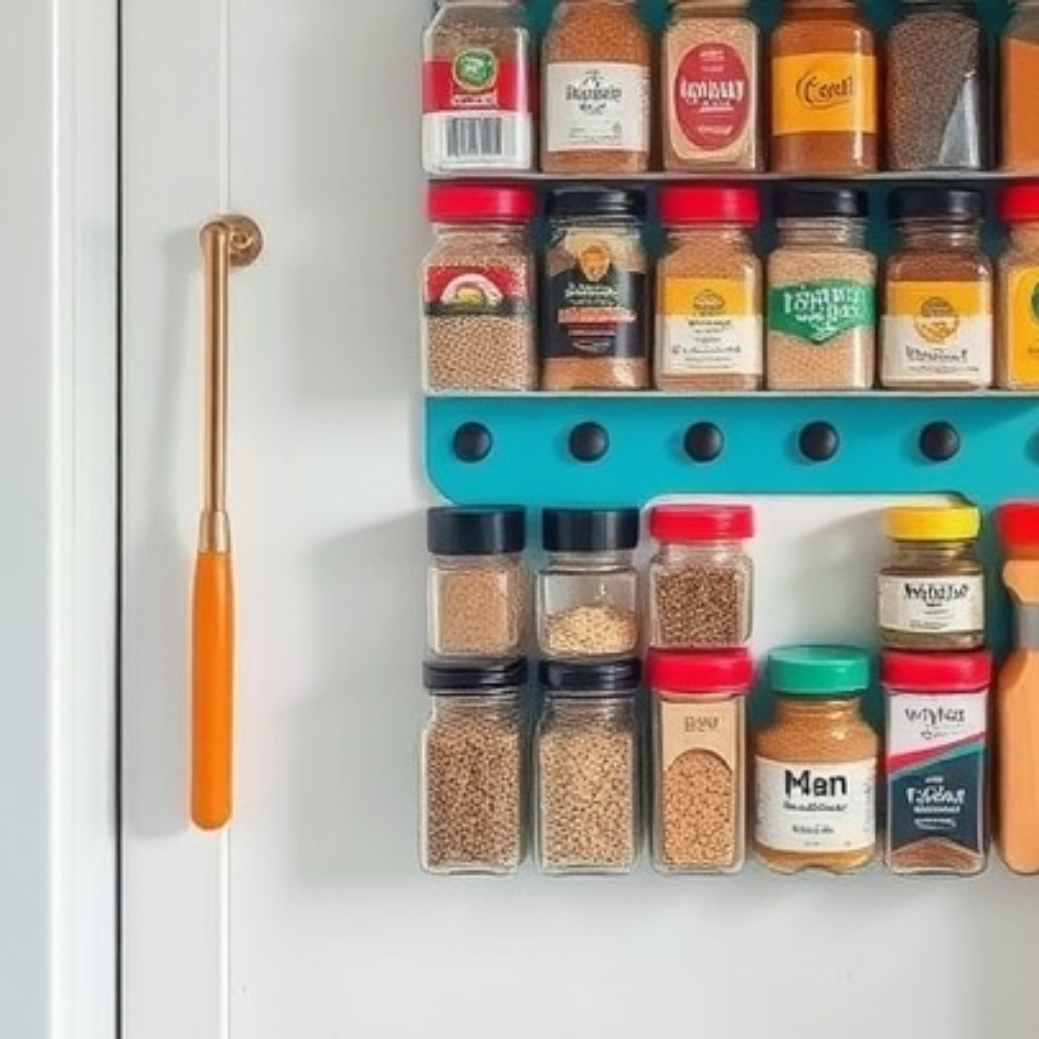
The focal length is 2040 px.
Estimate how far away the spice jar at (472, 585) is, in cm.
123.2
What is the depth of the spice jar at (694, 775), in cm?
122.0
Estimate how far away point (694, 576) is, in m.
1.227
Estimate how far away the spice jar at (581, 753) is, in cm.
122.3
